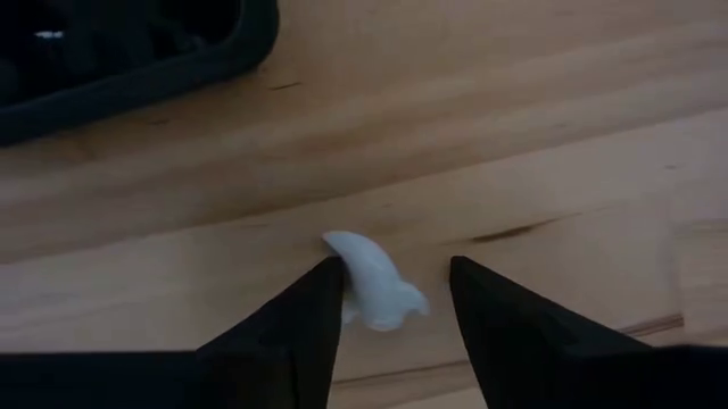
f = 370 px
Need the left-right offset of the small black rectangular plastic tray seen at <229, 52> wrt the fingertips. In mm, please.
My estimate is 43 millimeters left.
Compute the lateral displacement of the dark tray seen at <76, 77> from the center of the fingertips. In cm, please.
Something like 8.0 centimeters left.
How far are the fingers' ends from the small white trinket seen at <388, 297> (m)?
About 0.009 meters straight-line.
